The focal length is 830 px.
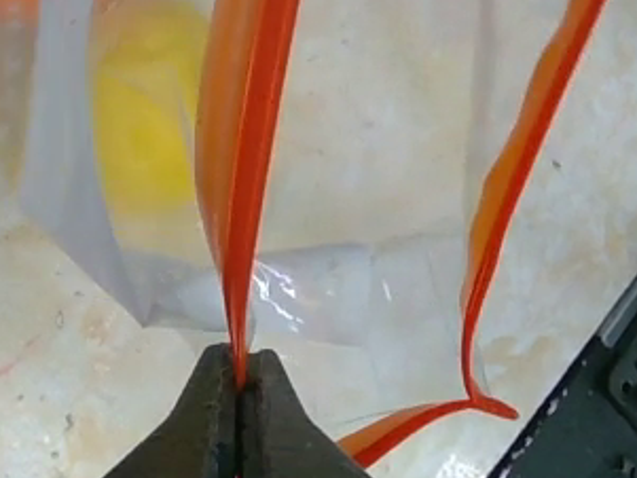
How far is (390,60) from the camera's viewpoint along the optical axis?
0.411 m

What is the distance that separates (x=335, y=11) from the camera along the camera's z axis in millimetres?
397

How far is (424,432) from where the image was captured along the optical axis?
419 millimetres

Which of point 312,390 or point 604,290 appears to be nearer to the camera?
point 312,390

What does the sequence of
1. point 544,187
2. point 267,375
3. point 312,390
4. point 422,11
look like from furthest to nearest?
point 544,187, point 422,11, point 312,390, point 267,375

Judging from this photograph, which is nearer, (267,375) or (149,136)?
(267,375)

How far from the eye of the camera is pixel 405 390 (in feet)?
1.356

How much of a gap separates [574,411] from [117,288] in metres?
0.264

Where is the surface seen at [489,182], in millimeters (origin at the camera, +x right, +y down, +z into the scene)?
(88, -29, 440)

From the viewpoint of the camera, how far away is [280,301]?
1.255 ft

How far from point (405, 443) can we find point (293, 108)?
6.80 inches

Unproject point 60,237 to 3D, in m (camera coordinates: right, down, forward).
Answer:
(-0.107, -0.001, 0.334)

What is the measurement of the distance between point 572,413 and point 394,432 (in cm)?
11.3

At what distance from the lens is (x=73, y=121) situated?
334 mm

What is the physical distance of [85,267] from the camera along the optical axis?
339 mm

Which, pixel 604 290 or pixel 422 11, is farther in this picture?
pixel 604 290

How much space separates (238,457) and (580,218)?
1.311 feet

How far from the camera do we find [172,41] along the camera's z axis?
0.348 m

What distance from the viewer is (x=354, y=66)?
0.402 metres

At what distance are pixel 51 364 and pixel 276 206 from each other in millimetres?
123

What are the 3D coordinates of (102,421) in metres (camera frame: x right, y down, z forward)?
(-0.092, 0.078, 0.342)

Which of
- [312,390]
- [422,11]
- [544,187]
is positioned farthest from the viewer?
[544,187]

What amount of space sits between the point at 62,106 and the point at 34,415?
12.8 cm
